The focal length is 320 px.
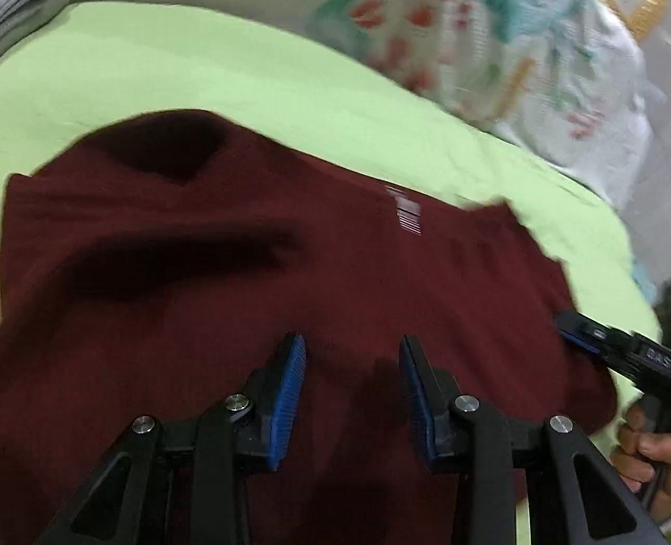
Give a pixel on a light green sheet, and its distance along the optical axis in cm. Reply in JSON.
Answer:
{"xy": [175, 65], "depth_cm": 20.5}

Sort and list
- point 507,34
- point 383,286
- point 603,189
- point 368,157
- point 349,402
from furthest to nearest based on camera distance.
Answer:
1. point 603,189
2. point 507,34
3. point 368,157
4. point 383,286
5. point 349,402

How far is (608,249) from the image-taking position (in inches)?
19.37

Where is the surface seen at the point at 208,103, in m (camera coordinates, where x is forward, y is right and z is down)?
(0.207, -0.099, -0.127)

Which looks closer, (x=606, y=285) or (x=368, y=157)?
(x=368, y=157)

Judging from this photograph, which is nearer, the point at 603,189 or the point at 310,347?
the point at 310,347

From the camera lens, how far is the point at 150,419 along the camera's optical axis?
0.224 feet

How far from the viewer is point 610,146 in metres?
0.509

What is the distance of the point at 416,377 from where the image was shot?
9.4 centimetres

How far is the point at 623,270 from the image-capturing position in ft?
1.675

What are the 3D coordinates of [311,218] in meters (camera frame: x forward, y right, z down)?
(0.176, -0.013, -0.030)

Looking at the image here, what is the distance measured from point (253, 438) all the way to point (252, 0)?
0.396m

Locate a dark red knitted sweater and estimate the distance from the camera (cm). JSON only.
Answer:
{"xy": [232, 284], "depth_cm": 14.3}

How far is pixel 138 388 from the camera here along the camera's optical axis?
0.105 meters

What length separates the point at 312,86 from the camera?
0.273 m

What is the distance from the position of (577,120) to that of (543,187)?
207 mm

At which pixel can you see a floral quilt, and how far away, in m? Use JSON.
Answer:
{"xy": [463, 12], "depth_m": 0.284}

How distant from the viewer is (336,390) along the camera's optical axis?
135 millimetres

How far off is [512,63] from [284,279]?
0.468 metres
